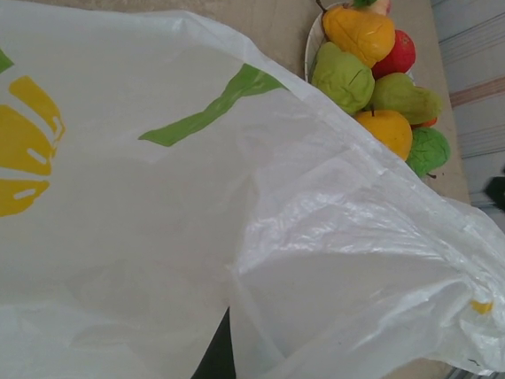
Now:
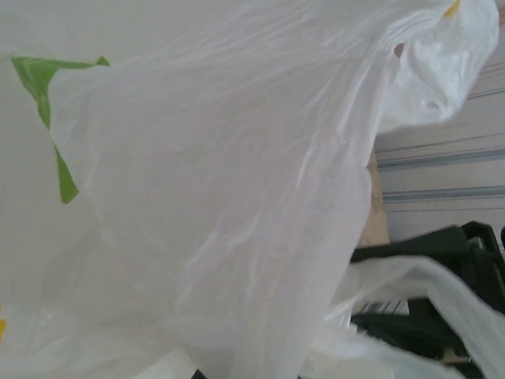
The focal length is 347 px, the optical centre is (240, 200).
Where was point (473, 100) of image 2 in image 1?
out of view
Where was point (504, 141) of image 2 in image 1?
out of view
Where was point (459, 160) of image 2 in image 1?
out of view
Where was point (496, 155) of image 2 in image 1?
out of view
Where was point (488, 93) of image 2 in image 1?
out of view
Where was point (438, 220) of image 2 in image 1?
out of view
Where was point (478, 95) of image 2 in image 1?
out of view
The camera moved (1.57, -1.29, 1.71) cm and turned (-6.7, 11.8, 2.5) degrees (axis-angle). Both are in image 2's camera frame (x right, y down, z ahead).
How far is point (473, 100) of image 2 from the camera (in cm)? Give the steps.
Same point in image 1: out of view, so can't triangulate
Depth ~ 61.2 cm
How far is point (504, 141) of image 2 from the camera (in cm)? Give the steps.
Same point in image 1: out of view, so can't triangulate
Depth ~ 60.3 cm
